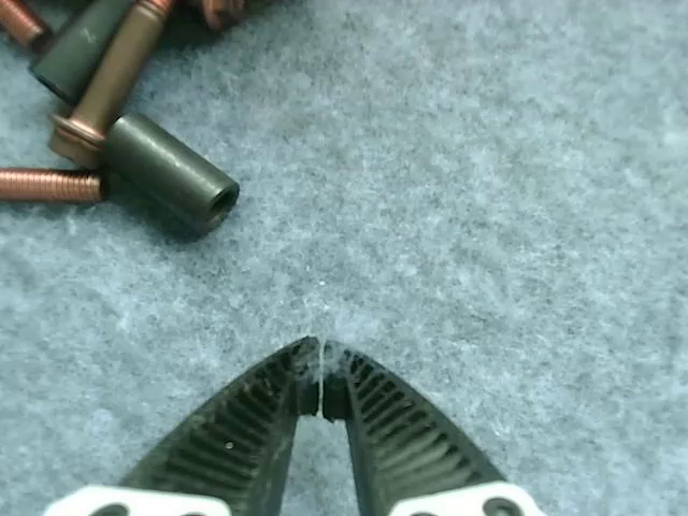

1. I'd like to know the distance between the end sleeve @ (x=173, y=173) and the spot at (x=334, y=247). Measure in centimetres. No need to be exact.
About 5 cm, straight-line.
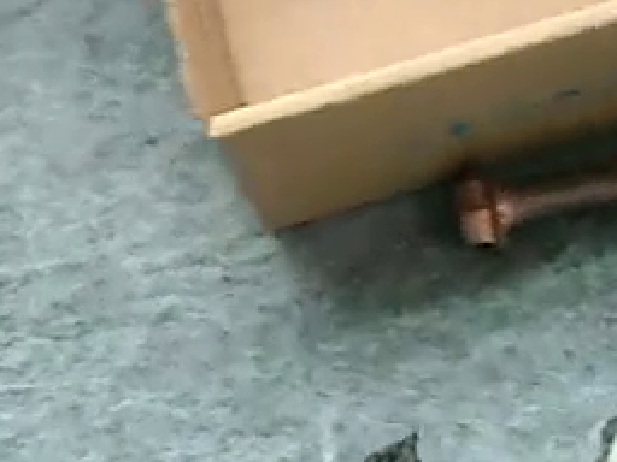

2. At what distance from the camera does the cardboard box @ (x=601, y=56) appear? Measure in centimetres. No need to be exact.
20 cm, roughly.
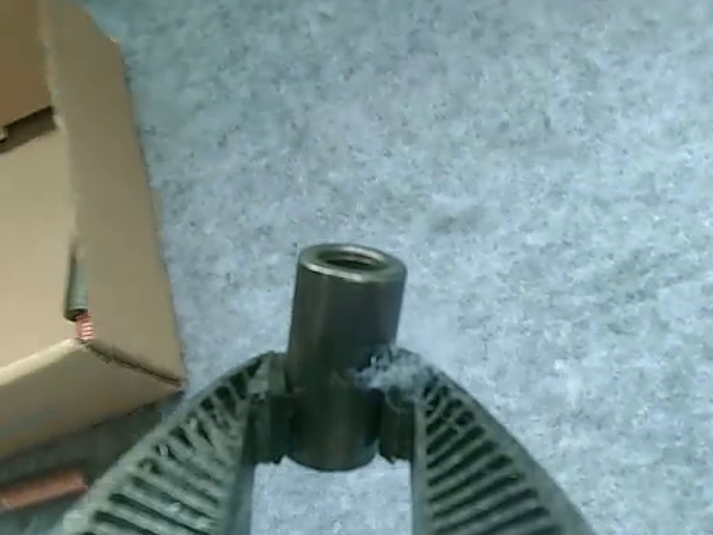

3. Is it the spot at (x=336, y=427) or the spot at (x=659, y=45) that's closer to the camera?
The spot at (x=336, y=427), by the look of it.
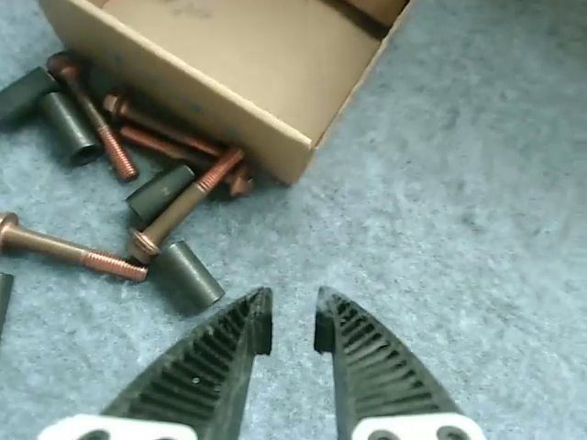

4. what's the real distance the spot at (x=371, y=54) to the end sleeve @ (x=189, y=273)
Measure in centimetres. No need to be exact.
roughly 18 cm
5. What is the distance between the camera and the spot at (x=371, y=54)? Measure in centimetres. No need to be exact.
27 cm.
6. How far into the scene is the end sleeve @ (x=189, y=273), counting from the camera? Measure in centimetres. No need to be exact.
Estimated at 19 cm.
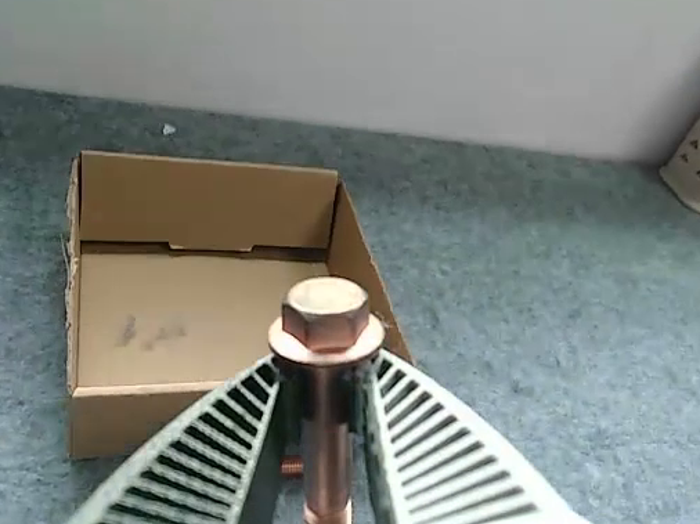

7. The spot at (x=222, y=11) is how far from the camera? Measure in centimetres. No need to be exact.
Close to 44 cm.
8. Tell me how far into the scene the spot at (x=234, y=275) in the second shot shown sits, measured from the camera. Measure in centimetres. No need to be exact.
The spot at (x=234, y=275) in the second shot shown sits about 25 cm away.
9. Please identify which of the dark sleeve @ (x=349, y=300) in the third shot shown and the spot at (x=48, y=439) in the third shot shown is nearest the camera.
The nearer one is the dark sleeve @ (x=349, y=300) in the third shot shown.
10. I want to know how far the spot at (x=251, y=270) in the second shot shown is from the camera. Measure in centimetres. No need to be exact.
That's 25 cm.
